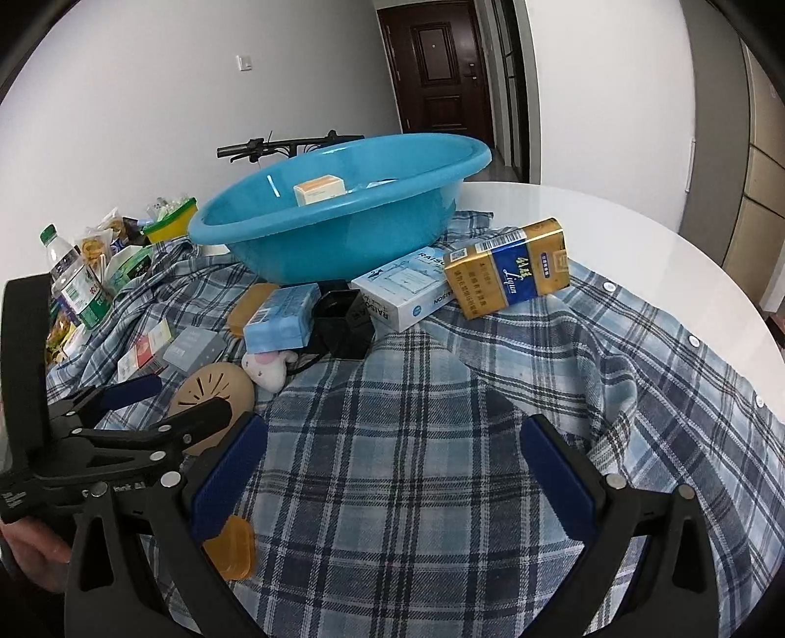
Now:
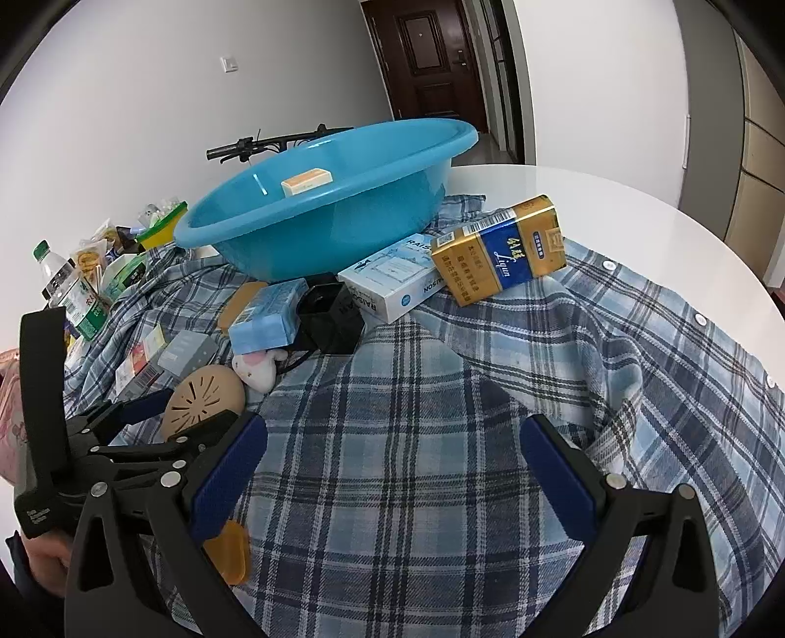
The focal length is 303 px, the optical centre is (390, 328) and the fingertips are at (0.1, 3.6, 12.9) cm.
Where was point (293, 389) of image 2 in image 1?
[304, 391]
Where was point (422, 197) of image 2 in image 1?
[435, 211]
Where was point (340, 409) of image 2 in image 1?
[351, 412]
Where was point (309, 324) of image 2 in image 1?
[321, 328]
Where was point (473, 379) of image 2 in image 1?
[480, 388]
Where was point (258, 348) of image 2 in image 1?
[273, 348]
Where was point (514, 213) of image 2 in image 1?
[524, 234]
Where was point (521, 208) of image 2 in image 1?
[531, 229]
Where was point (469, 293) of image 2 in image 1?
[477, 307]
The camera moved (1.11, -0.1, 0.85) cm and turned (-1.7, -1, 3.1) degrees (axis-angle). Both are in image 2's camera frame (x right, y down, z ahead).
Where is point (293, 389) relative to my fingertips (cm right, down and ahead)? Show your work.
In image 1: (304, 391)
Lens distortion: too large to triangulate
Depth by eye ≈ 18.9 cm
Right of the camera ≈ -6.4 cm
Down from the camera ≈ 4.1 cm
From the fingertips = (right, down, depth) − fingertips = (-6.4, 4.1, 18.9) − (0.1, 3.6, 12.9) = (-6.5, 0.5, 6.0) cm
Would closing now pinch that exact spot? no
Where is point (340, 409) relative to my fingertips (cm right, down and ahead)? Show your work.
In image 1: (351, 412)
Lens distortion: small
Without the rotation = (351, 412) rotated by (1.7, 1, -3.1) degrees = (361, 404)
Disparity in x = 361 − 340 = 21 px
Pixels from centre = 361 − 390 = -29 px
Depth = (focal length × move right − pixels from centre × move ahead) / disparity = (303 × 1.11 − (-29) × 0.85) / 21 = (336.33 − (-24.65)) / 21 = 360.98 / 21 = 17.2 cm
Right of the camera ≈ -2.9 cm
Down from the camera ≈ 4.8 cm
From the fingertips = (right, down, depth) − fingertips = (-2.9, 4.8, 17.2) − (0.1, 3.6, 12.9) = (-3.0, 1.2, 4.3) cm
Would closing now pinch that exact spot? no
